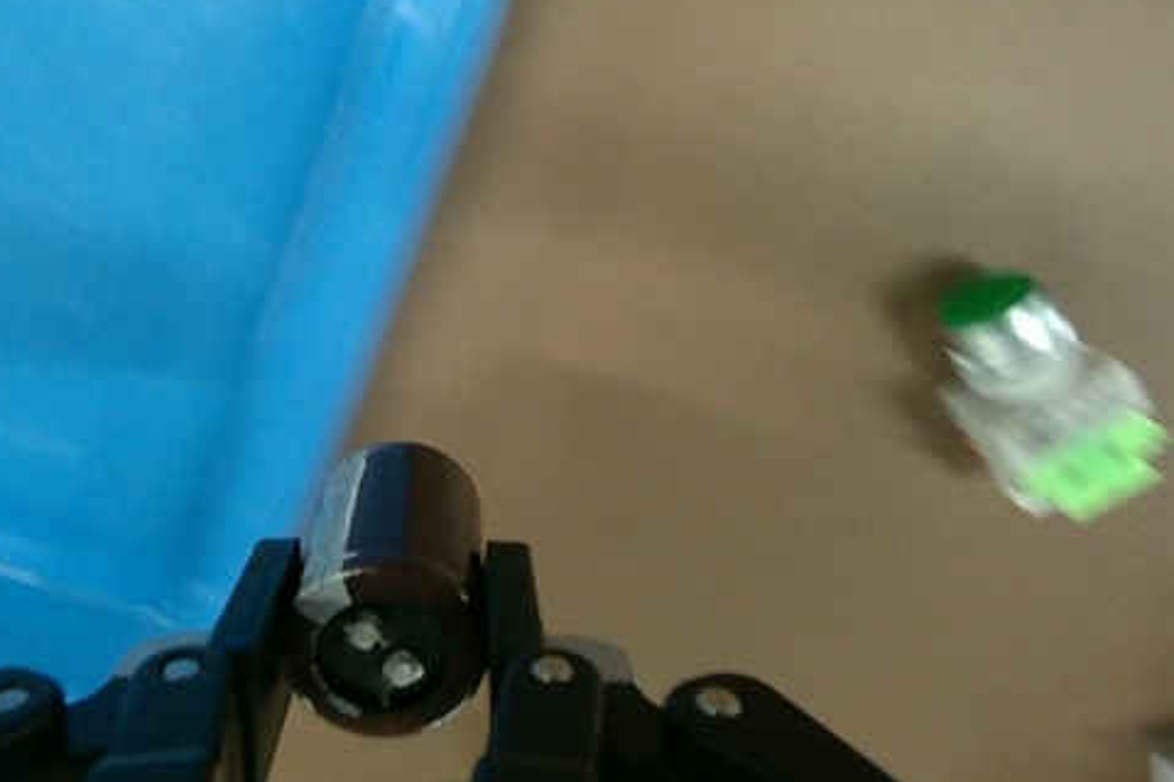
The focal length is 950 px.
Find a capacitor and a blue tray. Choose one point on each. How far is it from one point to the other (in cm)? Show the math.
Capacitor: at (388, 618), depth ≈ 13.9 cm
Blue tray: at (79, 11), depth ≈ 24.3 cm
Offset across the image ≈ 14.6 cm
Depth offset = 24.3 − 13.9 = 10.4 cm
Distance = √(offset across the image² + depth offset²) = √(14.6² + 10.4²) = 17.9 cm
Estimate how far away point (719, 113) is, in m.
0.251
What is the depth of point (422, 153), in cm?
23.0
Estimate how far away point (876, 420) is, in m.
0.275
